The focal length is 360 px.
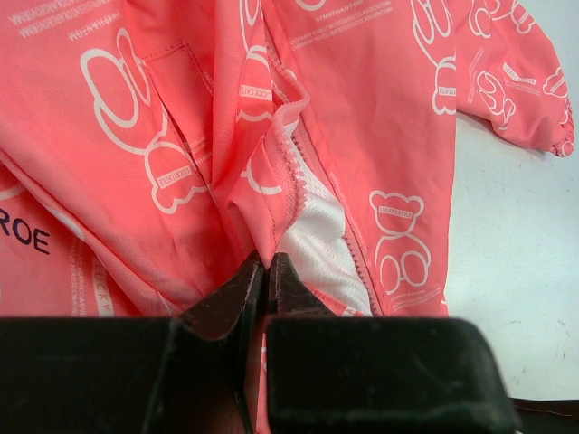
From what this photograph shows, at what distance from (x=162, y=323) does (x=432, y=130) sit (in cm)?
19.6

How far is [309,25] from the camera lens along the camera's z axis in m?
0.173

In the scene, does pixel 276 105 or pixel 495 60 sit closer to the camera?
pixel 276 105

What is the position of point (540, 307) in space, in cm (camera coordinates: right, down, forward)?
(27.8, 9.4, 37.8)

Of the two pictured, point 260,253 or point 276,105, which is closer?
point 260,253

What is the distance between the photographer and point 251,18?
15.1 centimetres

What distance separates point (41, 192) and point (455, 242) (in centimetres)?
28.7

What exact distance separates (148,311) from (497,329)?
1.046 ft

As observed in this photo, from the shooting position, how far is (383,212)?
21.3 cm

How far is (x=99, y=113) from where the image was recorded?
5.50 inches

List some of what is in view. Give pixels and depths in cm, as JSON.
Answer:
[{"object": "jacket", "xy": [163, 136], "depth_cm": 15.9}, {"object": "open zipper teeth", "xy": [354, 253], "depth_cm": 20.2}]

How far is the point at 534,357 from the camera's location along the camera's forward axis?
1.198 ft

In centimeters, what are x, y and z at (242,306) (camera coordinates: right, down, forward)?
(-1.0, 2.2, 9.0)

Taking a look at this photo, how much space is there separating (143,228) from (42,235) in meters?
0.036

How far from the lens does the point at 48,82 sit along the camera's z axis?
0.130 meters

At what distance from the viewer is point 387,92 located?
0.187 m

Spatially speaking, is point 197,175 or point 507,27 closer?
point 197,175

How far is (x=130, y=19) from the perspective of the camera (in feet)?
0.507
